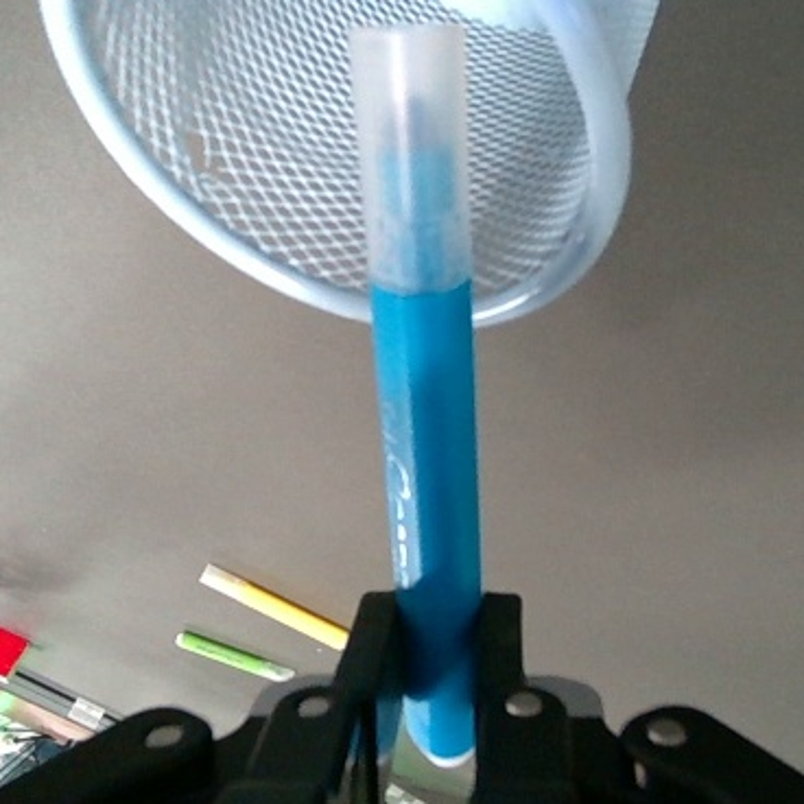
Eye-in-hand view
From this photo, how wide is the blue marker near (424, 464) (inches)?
Approx. 0.6 inches.
